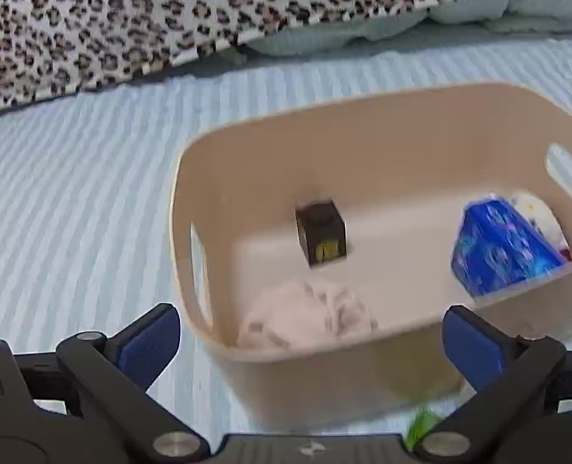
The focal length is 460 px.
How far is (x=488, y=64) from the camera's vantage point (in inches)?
22.60

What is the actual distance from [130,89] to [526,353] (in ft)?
2.121

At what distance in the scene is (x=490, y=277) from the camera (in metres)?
0.297

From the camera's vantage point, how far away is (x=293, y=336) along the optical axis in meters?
0.251

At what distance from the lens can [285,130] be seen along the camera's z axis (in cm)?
33.9

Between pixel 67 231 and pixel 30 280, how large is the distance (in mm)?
65

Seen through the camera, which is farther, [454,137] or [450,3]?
[450,3]

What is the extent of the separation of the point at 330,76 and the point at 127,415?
58.3cm

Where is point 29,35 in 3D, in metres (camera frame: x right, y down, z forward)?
(-0.392, -0.286, 0.567)

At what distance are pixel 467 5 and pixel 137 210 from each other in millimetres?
594

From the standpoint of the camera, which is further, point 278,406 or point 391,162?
point 391,162

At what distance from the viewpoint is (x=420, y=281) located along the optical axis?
34.5 centimetres

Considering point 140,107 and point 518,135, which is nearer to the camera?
point 518,135

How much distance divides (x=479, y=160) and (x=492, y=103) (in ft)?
0.180

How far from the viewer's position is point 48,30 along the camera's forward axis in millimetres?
566

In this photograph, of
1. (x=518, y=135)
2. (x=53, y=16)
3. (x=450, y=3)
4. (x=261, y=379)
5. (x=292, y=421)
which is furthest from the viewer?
(x=450, y=3)

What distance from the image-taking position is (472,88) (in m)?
0.346

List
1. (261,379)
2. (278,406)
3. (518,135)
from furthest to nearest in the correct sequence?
(518,135)
(278,406)
(261,379)

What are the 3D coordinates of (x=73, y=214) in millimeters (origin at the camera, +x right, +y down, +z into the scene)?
(-218, -15, 435)

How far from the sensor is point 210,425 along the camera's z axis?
0.900ft

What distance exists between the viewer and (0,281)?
0.375 m

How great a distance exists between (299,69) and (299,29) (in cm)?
6.1

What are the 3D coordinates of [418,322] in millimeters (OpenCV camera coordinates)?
(56, 39, 186)
